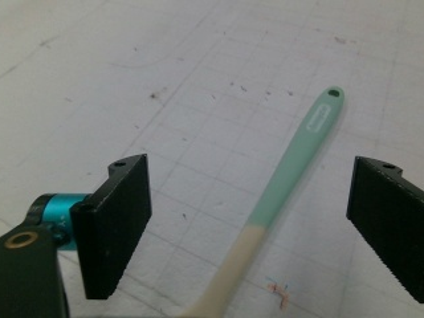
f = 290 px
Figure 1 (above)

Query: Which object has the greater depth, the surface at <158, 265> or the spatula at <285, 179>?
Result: the spatula at <285, 179>
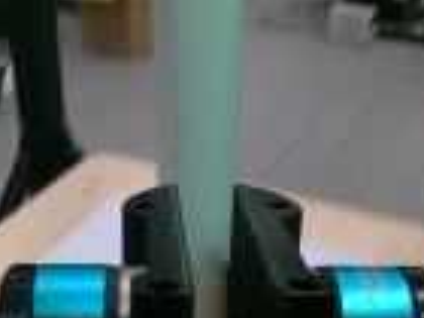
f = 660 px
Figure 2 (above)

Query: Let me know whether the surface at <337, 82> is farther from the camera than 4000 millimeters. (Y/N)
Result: N
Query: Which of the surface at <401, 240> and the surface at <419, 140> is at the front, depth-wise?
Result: the surface at <401, 240>
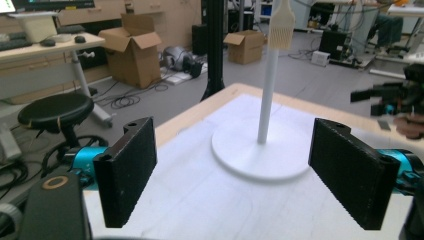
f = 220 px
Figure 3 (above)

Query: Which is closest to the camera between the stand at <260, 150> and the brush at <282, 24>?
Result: the brush
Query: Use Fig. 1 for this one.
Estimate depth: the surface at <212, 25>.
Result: 237 millimeters
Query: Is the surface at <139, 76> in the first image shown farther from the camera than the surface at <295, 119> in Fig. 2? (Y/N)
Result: N
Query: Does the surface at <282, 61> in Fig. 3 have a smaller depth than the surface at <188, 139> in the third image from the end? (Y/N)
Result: N
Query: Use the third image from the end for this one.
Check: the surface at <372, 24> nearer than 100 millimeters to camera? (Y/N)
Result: N
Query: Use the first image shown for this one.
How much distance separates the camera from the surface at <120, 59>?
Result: 217 millimeters
